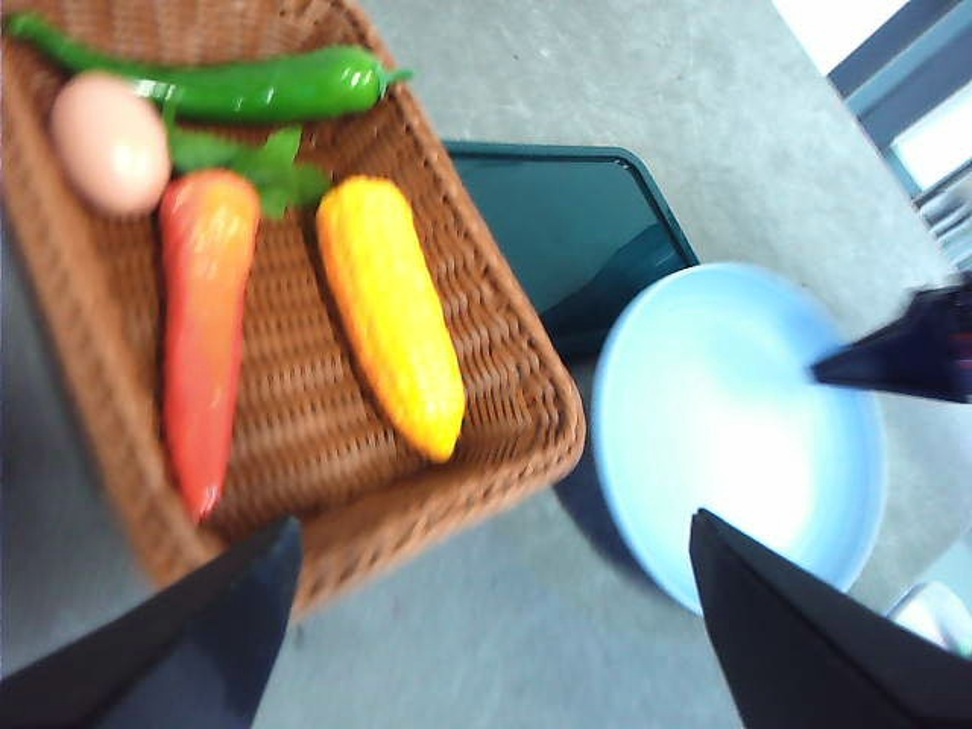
1. Please say if the flat black tray at pixel 562,228 is on the left or right of the tool.
right
2. right shift needed to reach the green pepper at pixel 260,90?
nope
3. The corn at pixel 391,312, left or right of the fingertips, and how much? [mm]
49 to the left
4. From the tips of the fingers, how far is it to the brown wicker basket at pixel 509,357? [mm] Leave out the unit.
219
5. Would you say the orange-red carrot at pixel 205,319 is left or right of the gripper?
left
6. The light-blue plate at pixel 729,427, relative to the gripper: left side or right side?
right
7. Is the pinkish round fruit at pixel 111,140 less than 100 mm away from the gripper tips or not?
nope
